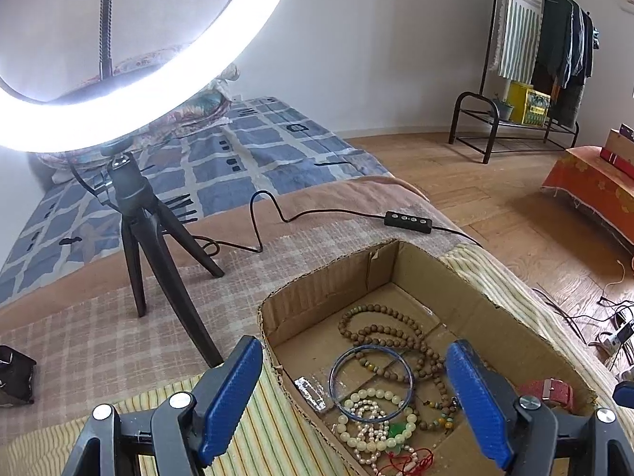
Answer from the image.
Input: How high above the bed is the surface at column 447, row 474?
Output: 0.0 cm
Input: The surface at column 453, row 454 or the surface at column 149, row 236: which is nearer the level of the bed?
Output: The surface at column 453, row 454
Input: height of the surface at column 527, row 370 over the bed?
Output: 2.6 cm
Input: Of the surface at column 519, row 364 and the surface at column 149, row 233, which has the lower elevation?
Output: The surface at column 519, row 364
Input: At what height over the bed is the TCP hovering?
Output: 12.7 cm
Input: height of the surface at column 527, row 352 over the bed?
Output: 4.1 cm
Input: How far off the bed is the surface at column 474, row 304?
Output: 4.6 cm
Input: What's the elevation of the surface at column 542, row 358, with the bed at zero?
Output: 4.6 cm
